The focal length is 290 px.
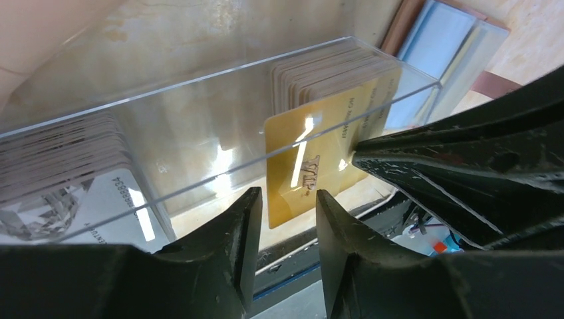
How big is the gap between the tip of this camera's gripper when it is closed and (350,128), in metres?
0.050

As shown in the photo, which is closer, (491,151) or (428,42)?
(491,151)

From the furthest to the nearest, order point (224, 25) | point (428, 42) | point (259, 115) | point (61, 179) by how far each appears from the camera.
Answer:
point (428, 42), point (259, 115), point (224, 25), point (61, 179)

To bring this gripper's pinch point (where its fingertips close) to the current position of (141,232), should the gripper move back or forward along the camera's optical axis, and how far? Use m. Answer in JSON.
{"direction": "back", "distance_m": 0.028}

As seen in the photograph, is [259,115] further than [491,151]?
Yes

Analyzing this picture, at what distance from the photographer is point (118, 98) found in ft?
0.404

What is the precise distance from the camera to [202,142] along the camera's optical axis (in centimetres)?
16.2

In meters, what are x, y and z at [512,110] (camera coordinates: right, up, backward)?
(0.086, 0.019, -0.108)

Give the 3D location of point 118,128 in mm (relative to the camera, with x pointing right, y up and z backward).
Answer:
(-68, 12, -115)

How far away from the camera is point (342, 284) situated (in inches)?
2.78

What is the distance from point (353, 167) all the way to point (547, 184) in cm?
10.0

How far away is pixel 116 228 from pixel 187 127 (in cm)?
6.0

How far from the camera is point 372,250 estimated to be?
0.072 metres

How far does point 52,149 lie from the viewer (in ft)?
0.333

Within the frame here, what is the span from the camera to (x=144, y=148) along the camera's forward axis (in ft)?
0.473

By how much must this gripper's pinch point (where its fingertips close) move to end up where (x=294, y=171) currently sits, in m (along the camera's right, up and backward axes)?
(0.004, 0.013, -0.001)

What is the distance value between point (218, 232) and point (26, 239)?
6.7cm

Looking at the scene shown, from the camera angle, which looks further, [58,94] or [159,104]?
[159,104]

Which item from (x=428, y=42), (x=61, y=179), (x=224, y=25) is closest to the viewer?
(x=61, y=179)

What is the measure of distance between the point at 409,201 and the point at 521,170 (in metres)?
0.369

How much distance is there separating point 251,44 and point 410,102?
0.153 meters

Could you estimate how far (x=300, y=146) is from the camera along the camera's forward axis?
0.140 metres

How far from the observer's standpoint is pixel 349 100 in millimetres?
138

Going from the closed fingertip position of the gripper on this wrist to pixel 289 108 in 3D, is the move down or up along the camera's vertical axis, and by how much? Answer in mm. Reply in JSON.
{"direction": "up", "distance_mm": 45}

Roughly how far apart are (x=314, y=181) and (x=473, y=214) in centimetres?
8.3

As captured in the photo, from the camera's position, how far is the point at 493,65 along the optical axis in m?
0.295

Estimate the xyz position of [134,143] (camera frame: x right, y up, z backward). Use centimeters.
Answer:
(-7.4, 0.8, -14.0)
